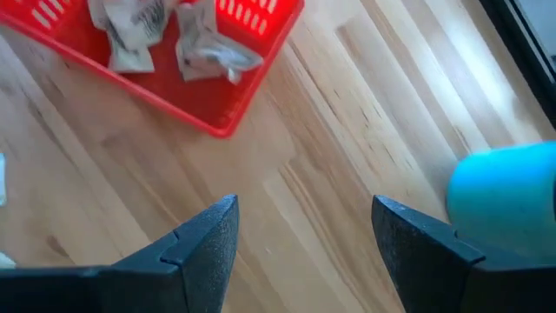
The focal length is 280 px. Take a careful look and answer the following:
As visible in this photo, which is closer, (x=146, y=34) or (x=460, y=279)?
(x=460, y=279)

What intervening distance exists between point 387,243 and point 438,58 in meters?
0.27

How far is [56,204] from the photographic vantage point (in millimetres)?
183

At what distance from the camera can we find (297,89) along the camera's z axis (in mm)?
239

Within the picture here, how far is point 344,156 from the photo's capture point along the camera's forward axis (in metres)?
0.24

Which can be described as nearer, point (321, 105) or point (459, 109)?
point (321, 105)

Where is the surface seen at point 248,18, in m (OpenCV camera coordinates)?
(-0.026, -0.108, 0.216)

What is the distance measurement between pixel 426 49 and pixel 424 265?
27.3cm

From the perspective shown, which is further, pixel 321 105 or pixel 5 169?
pixel 321 105

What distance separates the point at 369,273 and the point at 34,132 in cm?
27.1

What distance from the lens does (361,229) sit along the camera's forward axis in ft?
0.79

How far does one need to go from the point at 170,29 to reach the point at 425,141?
0.24m

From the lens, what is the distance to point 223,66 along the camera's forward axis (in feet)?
0.62

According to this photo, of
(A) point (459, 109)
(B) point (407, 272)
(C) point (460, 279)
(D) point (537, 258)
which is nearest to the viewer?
(C) point (460, 279)

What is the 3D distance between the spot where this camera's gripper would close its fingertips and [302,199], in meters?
0.12

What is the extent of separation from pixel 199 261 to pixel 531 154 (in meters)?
0.26

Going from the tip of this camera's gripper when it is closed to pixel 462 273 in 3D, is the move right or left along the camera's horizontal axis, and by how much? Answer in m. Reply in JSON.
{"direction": "right", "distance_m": 0.028}

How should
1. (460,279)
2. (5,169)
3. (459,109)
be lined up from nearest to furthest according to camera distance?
(460,279) < (5,169) < (459,109)

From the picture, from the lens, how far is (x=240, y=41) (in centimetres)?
22.6

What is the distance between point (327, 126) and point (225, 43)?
4.19 inches

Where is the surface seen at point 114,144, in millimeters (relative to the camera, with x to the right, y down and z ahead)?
(-118, -9, 196)

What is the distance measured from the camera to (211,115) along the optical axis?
0.21 metres

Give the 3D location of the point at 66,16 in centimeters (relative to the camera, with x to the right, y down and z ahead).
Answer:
(-15.0, -9.8, 19.2)

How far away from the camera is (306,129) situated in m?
0.24

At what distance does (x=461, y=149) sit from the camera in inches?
11.09

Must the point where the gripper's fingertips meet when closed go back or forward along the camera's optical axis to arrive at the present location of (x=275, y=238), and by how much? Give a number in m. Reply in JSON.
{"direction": "forward", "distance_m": 0.111}

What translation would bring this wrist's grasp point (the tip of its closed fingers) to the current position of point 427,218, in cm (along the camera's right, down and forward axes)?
(3.3, 0.0, -2.6)
